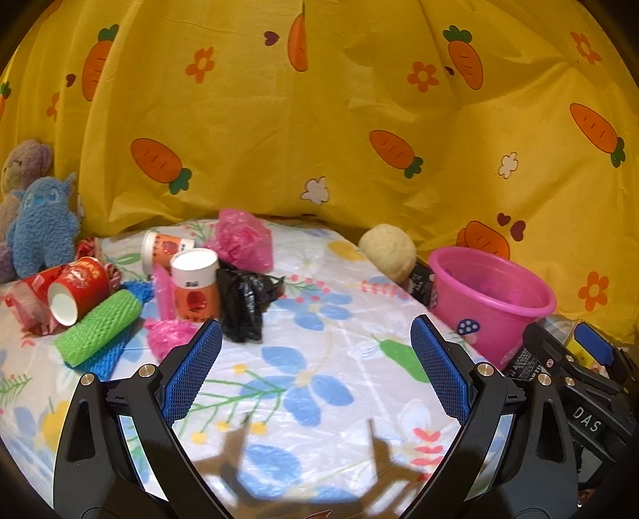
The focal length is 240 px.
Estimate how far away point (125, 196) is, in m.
0.380
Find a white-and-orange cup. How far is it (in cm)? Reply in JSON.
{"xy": [196, 288], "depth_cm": 22.6}
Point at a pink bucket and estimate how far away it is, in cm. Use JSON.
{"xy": [491, 304], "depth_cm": 22.8}
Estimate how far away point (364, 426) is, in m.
0.169
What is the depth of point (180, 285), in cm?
22.2
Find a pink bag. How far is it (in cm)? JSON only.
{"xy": [244, 240], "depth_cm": 34.4}
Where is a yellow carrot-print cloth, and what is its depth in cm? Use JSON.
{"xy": [320, 120], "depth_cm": 43.4}
